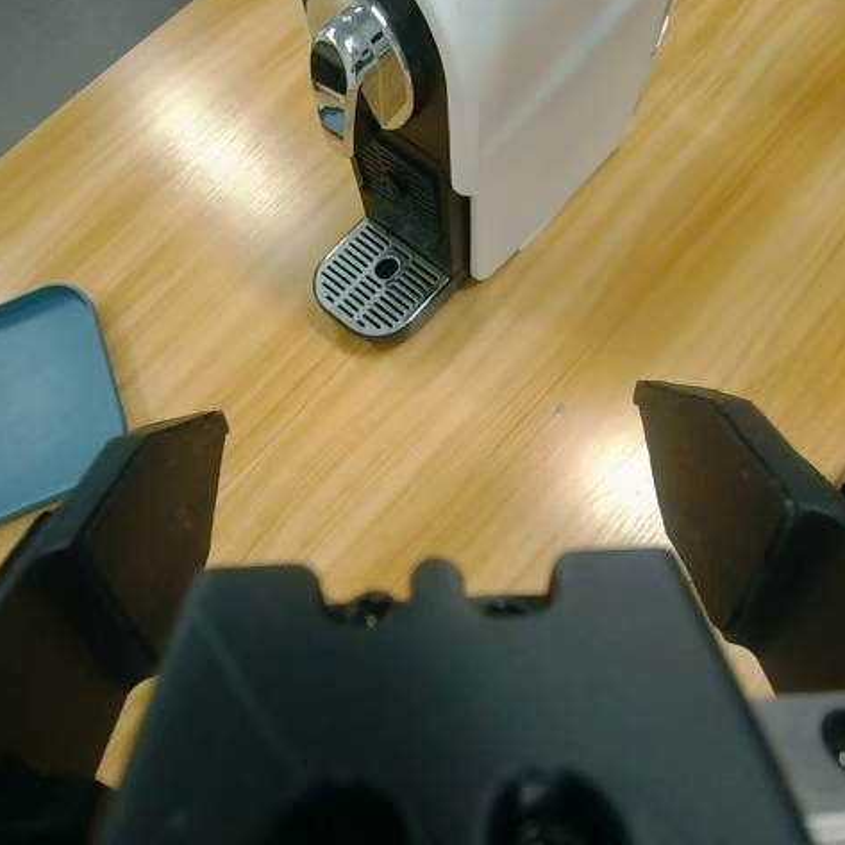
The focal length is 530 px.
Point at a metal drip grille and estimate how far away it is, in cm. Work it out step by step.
Position in the image: (376, 283)
Endpoints: (346, 326), (405, 247)
Apparent span = √((405 − 346)² + (326 − 247)²) = 99 px
Actual span ≈ 7.3 cm
Distance = focal length × actual span ÷ apparent span = 530 × 7.3 ÷ 99 = 39.1 cm
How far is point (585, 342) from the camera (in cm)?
38.2
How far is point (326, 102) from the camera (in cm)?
25.4
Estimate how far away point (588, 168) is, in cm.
40.1
